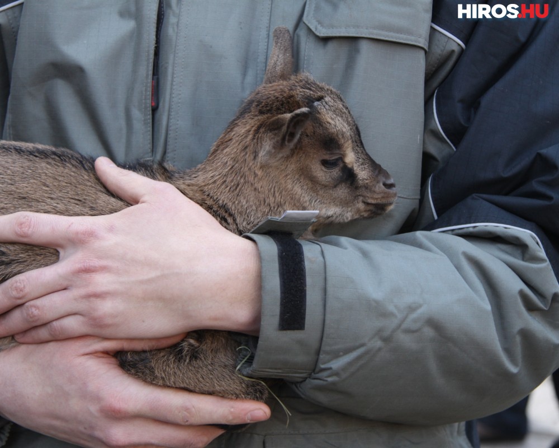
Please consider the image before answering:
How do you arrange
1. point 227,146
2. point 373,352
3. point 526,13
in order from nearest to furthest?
1. point 373,352
2. point 526,13
3. point 227,146

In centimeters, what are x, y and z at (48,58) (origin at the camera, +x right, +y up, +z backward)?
(-101, 72, -263)

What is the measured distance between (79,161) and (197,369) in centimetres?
106

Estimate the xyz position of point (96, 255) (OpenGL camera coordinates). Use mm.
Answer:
(-624, -106, -2059)

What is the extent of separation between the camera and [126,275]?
6.72ft

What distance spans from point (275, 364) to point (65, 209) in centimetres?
115

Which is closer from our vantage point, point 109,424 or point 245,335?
point 109,424

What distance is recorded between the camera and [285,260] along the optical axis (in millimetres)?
2066

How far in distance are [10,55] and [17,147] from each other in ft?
1.58

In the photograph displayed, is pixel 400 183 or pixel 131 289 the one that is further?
pixel 400 183

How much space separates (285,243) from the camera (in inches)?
84.1

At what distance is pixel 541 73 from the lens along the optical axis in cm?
239

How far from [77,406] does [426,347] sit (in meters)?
1.22

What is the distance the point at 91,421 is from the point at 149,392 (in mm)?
213

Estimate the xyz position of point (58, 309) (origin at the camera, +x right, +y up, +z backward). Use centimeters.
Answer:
(-76, -30, -207)

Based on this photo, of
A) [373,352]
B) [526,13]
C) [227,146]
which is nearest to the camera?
[373,352]

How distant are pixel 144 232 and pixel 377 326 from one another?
869mm

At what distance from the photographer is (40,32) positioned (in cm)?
264

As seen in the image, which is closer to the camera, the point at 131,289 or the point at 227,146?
the point at 131,289

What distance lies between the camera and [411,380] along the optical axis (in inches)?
82.1

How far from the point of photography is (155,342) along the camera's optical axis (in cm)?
229

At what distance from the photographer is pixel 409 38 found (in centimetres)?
256

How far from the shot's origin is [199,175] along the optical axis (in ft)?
9.66
